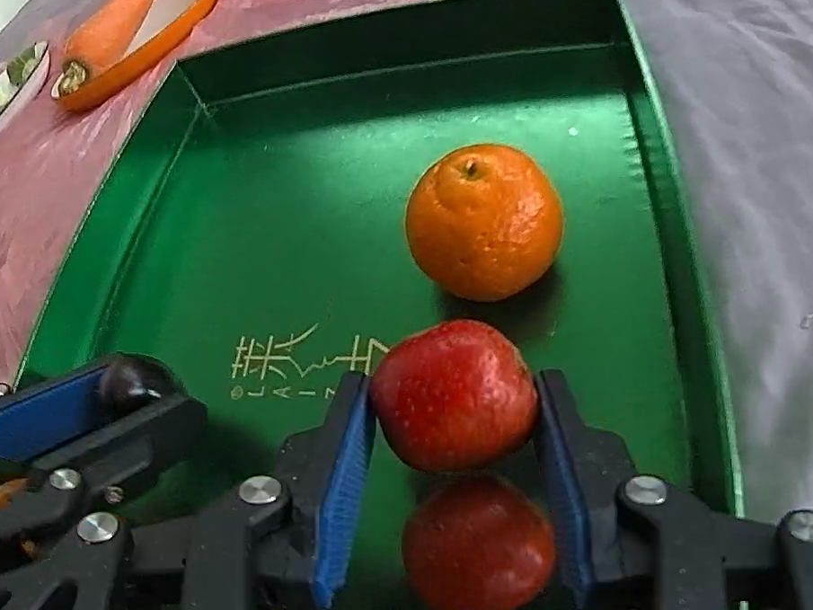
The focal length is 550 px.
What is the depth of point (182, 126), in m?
0.251
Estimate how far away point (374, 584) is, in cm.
11.8
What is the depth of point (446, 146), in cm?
20.6
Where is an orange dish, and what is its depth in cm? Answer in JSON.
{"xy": [145, 51], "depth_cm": 33.9}
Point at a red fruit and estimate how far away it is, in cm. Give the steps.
Pixel: (455, 395)
Opposite edges: (382, 429), (526, 366)
Apparent span = sqrt((526 - 382)^2 + (429 - 366)^2) = 157 px
Physical span ≈ 3.1 cm
Distance from the camera = focal length * physical span / apparent span = 550 * 3.1 / 157 = 10.9 cm
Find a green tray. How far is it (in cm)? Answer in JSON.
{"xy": [240, 245], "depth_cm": 19.9}
